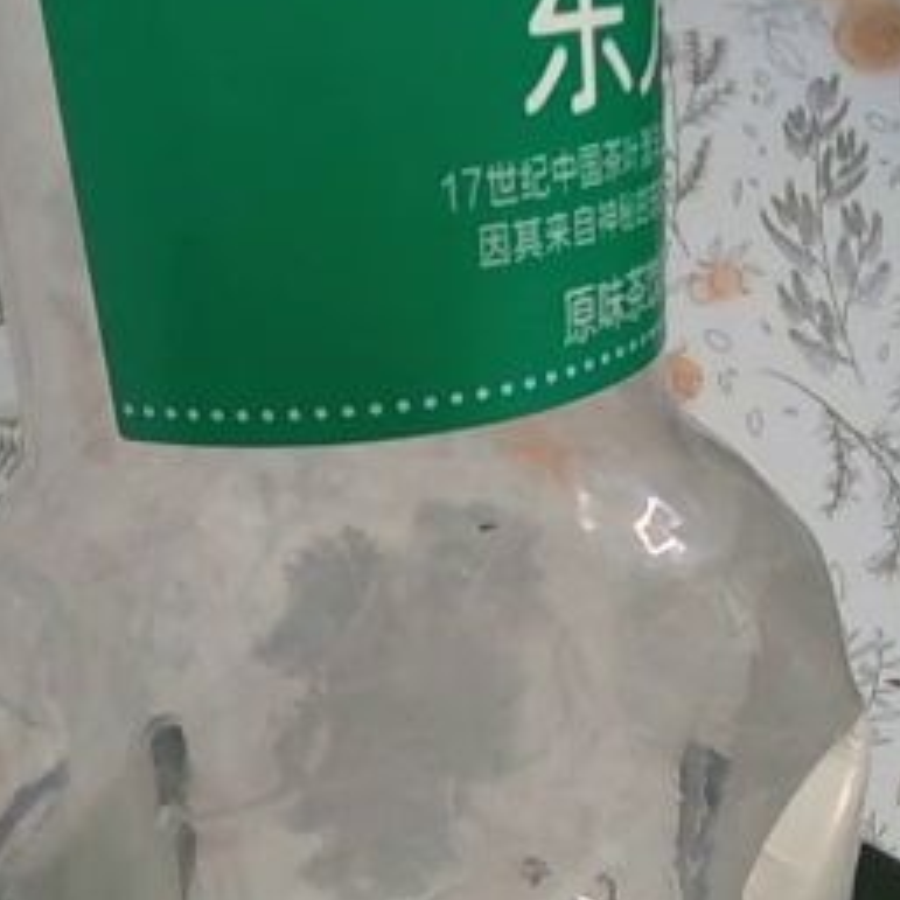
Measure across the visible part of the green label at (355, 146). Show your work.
Actual span ≈ 3.1 cm
Opposite edges: (75, 174), (661, 117)
Apparent span = √((661 − 75)² + (174 − 117)²) = 589 px
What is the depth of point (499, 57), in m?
0.064
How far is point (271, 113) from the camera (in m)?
0.063
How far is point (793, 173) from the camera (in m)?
0.447
